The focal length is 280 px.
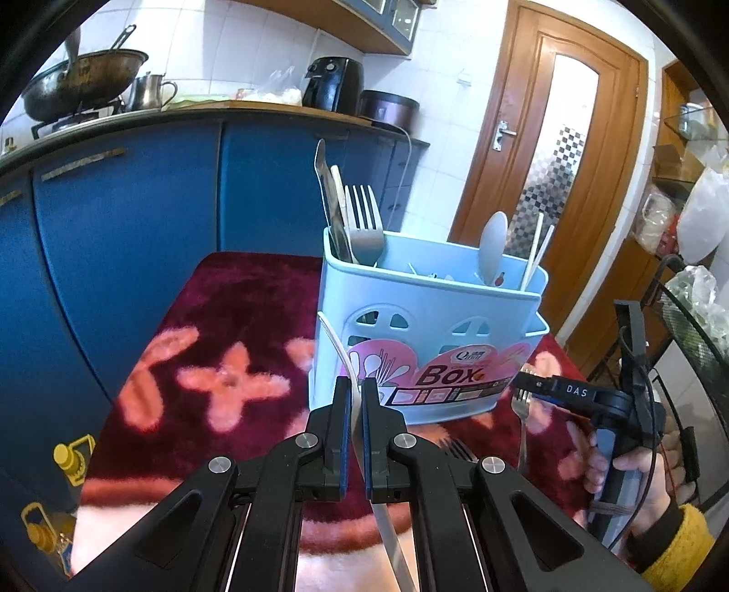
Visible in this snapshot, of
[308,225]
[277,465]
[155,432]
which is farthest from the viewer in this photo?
[308,225]

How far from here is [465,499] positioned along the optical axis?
0.210 feet

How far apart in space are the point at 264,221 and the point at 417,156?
3.536 feet

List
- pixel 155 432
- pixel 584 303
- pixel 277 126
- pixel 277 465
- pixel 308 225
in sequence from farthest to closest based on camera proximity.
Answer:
pixel 584 303 → pixel 308 225 → pixel 277 126 → pixel 155 432 → pixel 277 465

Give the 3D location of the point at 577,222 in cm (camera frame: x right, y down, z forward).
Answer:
(116.3, -47.8, 110.7)

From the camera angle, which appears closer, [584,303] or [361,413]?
[361,413]

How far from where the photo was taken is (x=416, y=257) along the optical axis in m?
0.207

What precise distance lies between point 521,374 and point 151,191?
24.34 inches

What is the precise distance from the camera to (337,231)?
17.0 cm

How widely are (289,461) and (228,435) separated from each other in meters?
0.148

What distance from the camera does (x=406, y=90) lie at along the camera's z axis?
1209mm

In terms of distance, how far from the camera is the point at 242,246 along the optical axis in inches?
25.08

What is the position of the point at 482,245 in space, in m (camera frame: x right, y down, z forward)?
(0.093, -0.050, 0.195)

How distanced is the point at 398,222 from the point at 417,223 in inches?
4.88

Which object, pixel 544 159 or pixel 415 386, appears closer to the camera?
pixel 415 386

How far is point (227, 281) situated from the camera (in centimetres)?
34.9

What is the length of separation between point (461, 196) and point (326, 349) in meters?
1.481

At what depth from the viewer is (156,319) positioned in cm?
48.7

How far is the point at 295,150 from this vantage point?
62.4 cm

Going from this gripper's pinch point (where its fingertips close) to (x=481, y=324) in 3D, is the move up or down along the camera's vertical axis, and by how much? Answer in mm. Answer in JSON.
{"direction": "up", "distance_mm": 27}

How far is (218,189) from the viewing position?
0.495 meters

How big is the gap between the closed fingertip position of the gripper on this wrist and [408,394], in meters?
0.087

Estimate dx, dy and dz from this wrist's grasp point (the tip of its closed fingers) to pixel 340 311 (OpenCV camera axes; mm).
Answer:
(-10, -35, 28)

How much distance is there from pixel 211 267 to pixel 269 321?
5.99 inches

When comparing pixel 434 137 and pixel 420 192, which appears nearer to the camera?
pixel 434 137

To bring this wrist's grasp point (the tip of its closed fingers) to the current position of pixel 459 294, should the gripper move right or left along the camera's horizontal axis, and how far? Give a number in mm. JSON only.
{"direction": "right", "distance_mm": 58}

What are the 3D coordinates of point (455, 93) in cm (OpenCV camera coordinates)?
(51.8, -117.4, 110.3)
